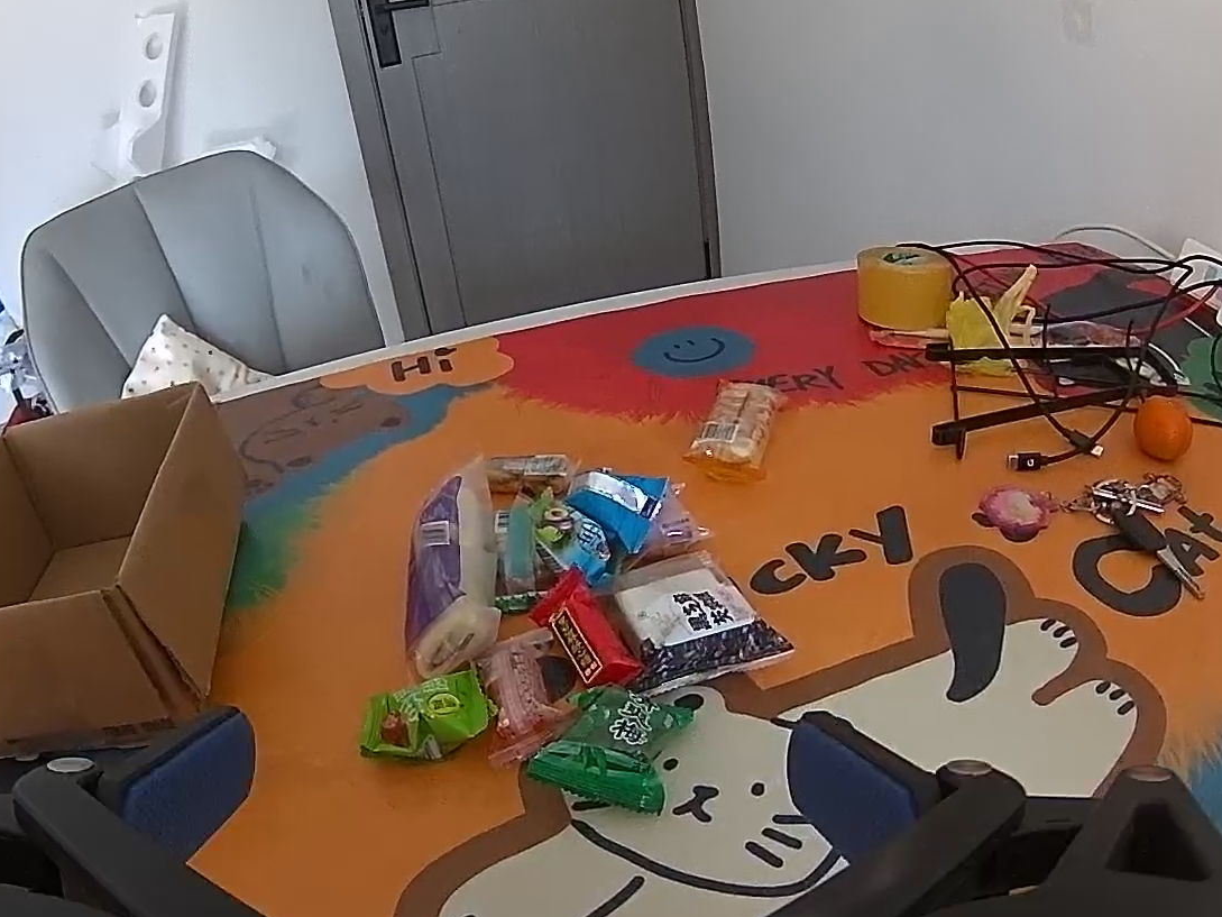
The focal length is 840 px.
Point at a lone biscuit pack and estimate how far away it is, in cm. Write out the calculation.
Pixel: (737, 431)
Edge pixels: (703, 422), (769, 438)
Size in the image = √((769 - 703)² + (438 - 422)²) = 68 px
True size ≈ 4.1 cm
Depth = focal length × true size / size in the image = 840 × 4.1 / 68 = 50.6 cm
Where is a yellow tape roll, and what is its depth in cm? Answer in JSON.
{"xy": [901, 285], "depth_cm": 59.2}
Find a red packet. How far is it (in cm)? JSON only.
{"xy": [588, 632], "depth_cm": 36.8}
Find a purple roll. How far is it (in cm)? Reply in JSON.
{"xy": [446, 570], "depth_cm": 39.6}
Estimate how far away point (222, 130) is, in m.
1.815
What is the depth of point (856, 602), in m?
0.386
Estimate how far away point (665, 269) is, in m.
2.206
